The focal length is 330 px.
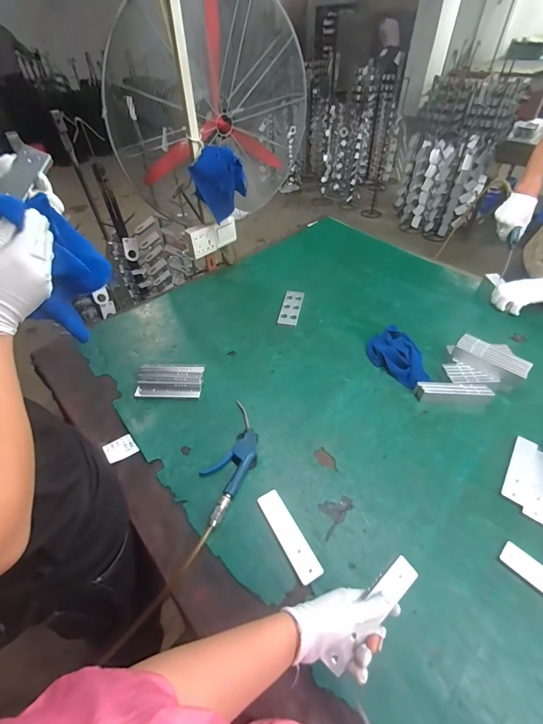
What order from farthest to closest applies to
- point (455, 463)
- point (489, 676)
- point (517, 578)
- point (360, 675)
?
point (455, 463) → point (517, 578) → point (489, 676) → point (360, 675)

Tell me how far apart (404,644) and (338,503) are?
212 millimetres

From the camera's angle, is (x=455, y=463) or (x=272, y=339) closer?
(x=455, y=463)

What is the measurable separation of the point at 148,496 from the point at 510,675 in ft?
2.003

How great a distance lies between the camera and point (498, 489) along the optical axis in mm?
626

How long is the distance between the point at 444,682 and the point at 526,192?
1.120m

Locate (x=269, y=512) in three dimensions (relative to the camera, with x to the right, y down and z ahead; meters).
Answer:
(-0.003, 0.275, 0.602)

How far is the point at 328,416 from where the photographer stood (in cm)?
75.8

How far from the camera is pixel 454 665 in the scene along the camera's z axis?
461mm

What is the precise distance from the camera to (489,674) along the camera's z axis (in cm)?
45.3

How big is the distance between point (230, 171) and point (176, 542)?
0.915 metres

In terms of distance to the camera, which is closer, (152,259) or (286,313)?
(286,313)

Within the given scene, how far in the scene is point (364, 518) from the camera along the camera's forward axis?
59.8 cm

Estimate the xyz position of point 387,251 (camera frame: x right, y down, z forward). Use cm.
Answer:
(42.2, -40.4, 120.8)

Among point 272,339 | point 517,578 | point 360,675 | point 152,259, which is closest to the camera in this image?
point 360,675

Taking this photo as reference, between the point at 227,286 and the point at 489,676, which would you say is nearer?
the point at 489,676

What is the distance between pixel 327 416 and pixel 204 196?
709 mm

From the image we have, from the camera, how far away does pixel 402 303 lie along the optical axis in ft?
3.414

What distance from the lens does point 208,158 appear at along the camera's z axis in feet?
2.956

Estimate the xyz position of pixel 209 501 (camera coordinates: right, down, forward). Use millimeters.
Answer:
(-117, 262, 624)

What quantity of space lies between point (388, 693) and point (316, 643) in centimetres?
17.5

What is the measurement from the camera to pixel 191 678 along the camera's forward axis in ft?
1.101

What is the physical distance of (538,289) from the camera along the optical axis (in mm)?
936
